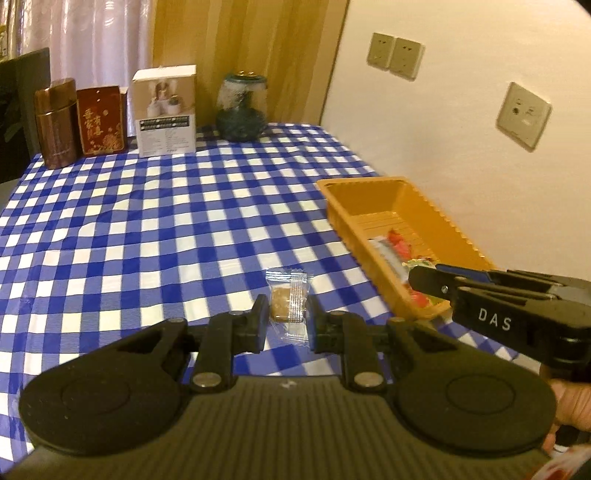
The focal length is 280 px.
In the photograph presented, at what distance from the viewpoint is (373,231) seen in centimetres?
46.9

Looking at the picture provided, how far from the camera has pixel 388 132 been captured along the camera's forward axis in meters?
0.589

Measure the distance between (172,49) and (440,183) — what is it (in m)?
0.671

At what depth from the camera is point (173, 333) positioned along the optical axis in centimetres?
8.1

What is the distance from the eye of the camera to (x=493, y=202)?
38.1cm

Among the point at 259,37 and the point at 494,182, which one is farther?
the point at 259,37

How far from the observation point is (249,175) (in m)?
0.539

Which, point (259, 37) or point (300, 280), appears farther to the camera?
point (259, 37)

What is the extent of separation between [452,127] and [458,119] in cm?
2.3

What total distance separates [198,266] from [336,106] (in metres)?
0.632

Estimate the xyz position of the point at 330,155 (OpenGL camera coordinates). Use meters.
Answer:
(0.107, 0.196, -0.667)

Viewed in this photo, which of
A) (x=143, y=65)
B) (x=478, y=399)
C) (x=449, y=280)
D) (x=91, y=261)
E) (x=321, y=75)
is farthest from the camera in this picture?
(x=143, y=65)

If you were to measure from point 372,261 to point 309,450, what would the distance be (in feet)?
1.078

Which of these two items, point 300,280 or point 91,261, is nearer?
point 300,280

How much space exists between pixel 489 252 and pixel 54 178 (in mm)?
884

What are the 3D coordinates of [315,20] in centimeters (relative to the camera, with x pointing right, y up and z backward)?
(7.7, 57.9, -58.3)

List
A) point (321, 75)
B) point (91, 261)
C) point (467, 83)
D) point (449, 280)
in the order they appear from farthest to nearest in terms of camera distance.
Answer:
1. point (321, 75)
2. point (467, 83)
3. point (91, 261)
4. point (449, 280)

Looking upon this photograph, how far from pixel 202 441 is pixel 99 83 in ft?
5.359

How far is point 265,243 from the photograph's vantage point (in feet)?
1.327

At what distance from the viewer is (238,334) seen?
0.094 m

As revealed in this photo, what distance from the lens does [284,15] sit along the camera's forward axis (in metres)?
0.547

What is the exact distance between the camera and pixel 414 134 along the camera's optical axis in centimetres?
51.9

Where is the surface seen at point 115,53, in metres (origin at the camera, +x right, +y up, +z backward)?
(-0.875, 0.917, -0.969)
